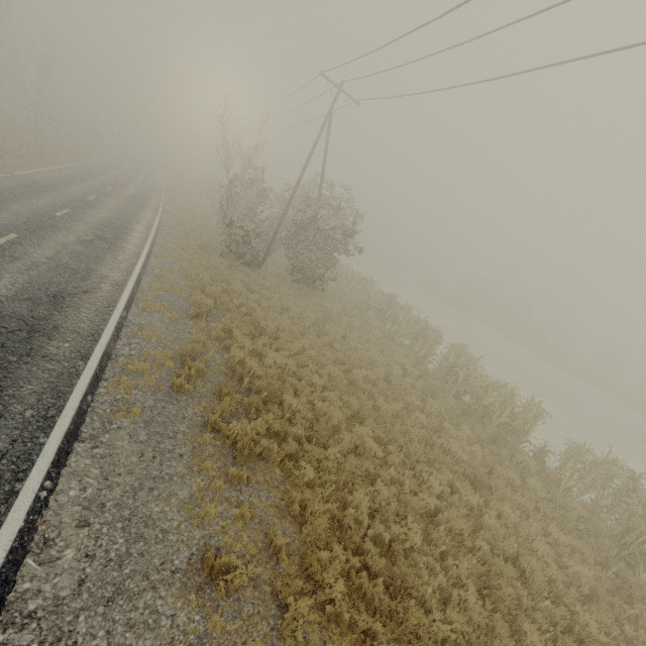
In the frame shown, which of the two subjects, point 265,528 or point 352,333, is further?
point 352,333

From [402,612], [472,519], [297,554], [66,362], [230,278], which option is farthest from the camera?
[230,278]

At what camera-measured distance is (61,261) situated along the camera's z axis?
10391mm

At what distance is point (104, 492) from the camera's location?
15.8 feet

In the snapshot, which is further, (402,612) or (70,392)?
(70,392)

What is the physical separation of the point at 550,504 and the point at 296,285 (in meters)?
15.6

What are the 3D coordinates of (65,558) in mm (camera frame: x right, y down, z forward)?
(-3127, 2857, 3916)

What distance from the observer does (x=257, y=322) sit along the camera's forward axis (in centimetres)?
1194

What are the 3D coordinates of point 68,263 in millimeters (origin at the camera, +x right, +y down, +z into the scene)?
(-8273, -1917, 10484)

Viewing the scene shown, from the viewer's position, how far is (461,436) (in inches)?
411

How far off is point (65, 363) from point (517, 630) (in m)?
9.64

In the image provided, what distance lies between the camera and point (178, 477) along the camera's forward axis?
550cm

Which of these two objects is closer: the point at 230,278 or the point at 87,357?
the point at 87,357

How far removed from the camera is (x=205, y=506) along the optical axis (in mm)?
5062

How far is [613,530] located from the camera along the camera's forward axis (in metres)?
9.37

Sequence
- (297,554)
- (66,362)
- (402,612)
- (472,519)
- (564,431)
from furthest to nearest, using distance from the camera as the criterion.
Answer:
1. (564,431)
2. (472,519)
3. (66,362)
4. (297,554)
5. (402,612)

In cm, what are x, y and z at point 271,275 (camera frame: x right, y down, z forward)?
(-320, -295, 1991)

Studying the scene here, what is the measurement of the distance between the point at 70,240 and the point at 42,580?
1232cm

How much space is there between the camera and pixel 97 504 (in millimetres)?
4617
